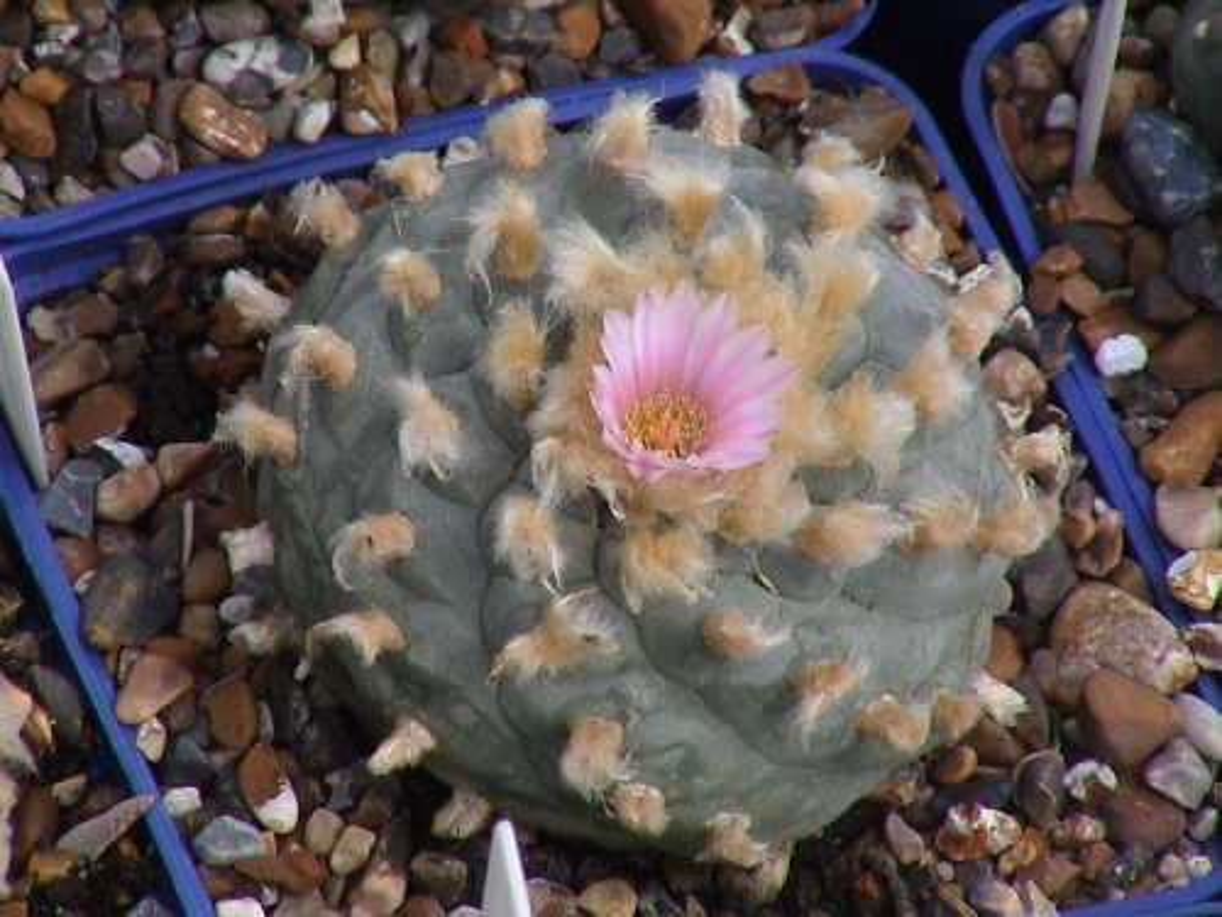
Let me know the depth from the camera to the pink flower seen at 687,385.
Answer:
approx. 26.3 centimeters
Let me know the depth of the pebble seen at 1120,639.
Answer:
approx. 32.8 centimeters
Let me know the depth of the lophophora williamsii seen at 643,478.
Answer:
approx. 25.6 centimeters
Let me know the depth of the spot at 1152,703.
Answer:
approx. 32.2 centimeters
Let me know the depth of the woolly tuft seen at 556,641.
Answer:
approx. 25.8 centimeters
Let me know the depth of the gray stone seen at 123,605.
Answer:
approx. 30.5 centimeters
